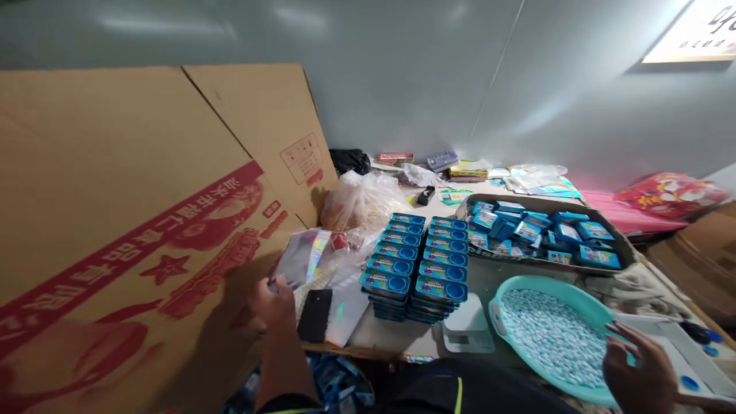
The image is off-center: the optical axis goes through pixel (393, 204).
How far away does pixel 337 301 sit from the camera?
0.621 metres

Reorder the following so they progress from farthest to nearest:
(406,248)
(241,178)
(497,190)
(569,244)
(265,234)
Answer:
(497,190) → (569,244) → (265,234) → (241,178) → (406,248)

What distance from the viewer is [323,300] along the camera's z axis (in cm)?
60.2

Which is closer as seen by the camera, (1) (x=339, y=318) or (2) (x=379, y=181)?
(1) (x=339, y=318)

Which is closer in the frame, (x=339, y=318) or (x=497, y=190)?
(x=339, y=318)

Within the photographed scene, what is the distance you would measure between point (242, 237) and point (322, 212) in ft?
1.313

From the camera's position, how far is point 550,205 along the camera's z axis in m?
0.798

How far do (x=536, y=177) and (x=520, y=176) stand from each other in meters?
0.102

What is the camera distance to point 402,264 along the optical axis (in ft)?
1.086

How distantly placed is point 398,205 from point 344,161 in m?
0.492

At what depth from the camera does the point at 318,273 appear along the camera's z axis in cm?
68.5

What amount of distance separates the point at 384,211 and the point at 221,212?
529 mm

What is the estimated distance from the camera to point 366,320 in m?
0.561

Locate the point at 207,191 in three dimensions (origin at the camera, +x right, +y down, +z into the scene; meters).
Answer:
(-0.374, -0.036, 0.369)

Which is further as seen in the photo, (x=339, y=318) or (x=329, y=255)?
(x=329, y=255)

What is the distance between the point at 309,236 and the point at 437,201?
693 mm

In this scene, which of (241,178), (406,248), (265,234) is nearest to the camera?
(406,248)

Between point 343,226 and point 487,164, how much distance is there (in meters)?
0.995

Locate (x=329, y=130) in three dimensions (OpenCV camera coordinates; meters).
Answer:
(-0.405, -0.637, 1.175)

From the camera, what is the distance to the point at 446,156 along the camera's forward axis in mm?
1111

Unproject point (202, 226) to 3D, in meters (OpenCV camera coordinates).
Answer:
(-0.382, 0.056, 0.367)

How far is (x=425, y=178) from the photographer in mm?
1043

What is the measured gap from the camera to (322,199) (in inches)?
33.09
